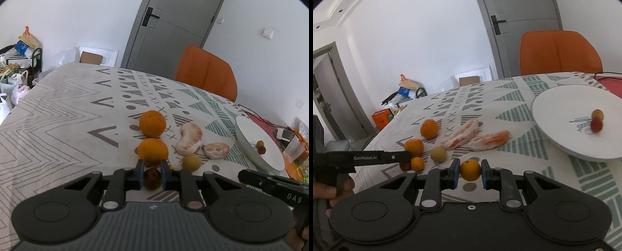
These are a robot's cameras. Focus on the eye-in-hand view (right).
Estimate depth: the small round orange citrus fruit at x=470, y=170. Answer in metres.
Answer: 0.119
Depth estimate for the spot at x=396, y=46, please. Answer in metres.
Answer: 1.561
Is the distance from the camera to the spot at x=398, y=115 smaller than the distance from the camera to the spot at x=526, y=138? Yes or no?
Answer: No
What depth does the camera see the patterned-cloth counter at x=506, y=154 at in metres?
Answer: 0.208
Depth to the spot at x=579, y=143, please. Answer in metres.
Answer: 0.171
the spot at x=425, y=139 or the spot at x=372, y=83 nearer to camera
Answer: spot at x=425, y=139
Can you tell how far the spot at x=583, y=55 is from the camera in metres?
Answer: 0.511
